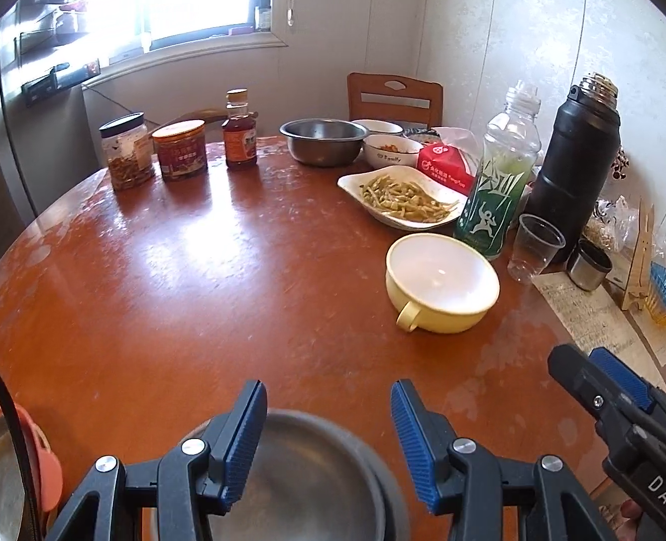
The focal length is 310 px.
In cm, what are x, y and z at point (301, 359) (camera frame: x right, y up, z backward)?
(-2.7, -7.5, -25.2)

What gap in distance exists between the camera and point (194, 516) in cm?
4.5

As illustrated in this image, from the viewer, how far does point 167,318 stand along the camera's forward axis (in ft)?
0.897

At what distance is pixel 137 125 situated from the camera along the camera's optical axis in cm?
45.6

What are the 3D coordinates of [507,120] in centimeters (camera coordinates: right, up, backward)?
(18.5, 16.8, -26.6)

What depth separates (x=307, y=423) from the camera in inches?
6.19

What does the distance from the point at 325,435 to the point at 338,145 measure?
1.583 feet

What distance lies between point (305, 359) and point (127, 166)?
1.709ft

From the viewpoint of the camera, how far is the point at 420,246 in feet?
1.040

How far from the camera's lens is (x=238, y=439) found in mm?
77

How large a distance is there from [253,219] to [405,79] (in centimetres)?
110.7

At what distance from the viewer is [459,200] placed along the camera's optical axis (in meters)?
0.434

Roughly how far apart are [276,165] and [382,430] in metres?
0.505

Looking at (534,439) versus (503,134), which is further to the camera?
(503,134)

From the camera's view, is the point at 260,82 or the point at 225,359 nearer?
the point at 225,359

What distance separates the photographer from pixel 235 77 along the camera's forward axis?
1.107 metres

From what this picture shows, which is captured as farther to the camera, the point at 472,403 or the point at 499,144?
the point at 499,144
